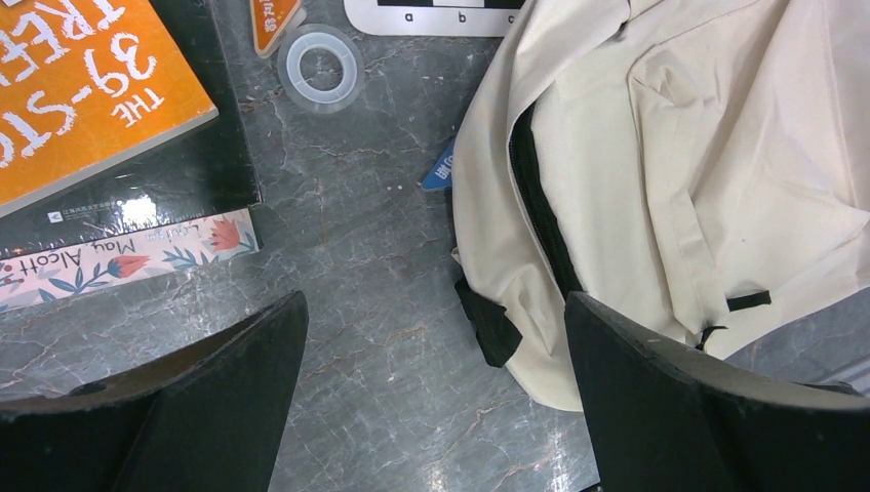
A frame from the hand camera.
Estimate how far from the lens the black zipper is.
Close to 25.5 cm.

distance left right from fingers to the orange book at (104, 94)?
Probably 13.1 cm to the left.

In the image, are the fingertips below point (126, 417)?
No.

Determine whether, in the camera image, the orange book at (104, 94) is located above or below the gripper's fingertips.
The orange book at (104, 94) appears above the gripper's fingertips in the camera image.

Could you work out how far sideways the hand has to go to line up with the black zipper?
Approximately 5.0 cm to the right.

